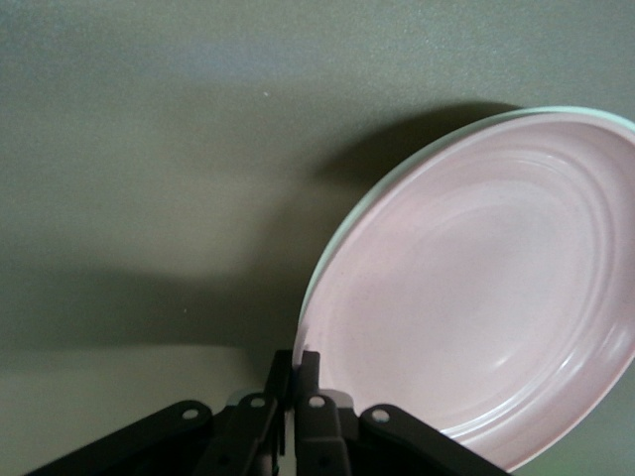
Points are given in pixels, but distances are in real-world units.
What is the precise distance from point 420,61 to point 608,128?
72 millimetres

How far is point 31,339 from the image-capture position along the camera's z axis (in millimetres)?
160

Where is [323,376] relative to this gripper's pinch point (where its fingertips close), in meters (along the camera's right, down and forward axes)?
(0.012, -0.003, 0.005)

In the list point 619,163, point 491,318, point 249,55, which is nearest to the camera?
point 249,55

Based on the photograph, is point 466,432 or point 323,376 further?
point 466,432

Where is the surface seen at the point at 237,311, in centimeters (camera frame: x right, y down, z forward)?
(-3.7, 3.1, 17.4)

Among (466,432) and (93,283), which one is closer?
(93,283)

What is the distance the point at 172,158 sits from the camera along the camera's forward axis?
0.140 metres

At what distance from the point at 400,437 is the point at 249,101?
11.8 cm

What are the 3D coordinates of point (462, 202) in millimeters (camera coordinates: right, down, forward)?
(57, -16, 154)

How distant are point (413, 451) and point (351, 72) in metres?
0.123

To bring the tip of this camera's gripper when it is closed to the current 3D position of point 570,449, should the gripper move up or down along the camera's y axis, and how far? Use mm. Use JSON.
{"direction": "down", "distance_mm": 81}

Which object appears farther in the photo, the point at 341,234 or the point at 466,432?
the point at 466,432

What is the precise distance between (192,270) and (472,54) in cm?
14.0

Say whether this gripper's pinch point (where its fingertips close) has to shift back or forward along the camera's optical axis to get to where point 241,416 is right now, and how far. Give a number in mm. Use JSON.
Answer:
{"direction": "back", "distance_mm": 54}

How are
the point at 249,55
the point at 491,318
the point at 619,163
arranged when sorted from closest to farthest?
the point at 249,55, the point at 619,163, the point at 491,318

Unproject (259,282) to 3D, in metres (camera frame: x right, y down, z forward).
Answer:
(-0.027, 0.018, 0.170)

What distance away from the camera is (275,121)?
14.2cm

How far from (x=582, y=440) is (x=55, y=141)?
1.137 feet

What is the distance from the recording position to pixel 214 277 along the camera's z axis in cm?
16.4

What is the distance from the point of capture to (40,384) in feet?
0.557

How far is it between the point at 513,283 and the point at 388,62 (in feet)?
0.380

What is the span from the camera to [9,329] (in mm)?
156

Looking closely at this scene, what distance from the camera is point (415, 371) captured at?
18.8 centimetres

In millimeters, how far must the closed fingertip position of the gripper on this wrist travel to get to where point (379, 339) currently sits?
43

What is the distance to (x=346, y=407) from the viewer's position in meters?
0.125

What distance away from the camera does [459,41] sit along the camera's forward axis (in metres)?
0.143
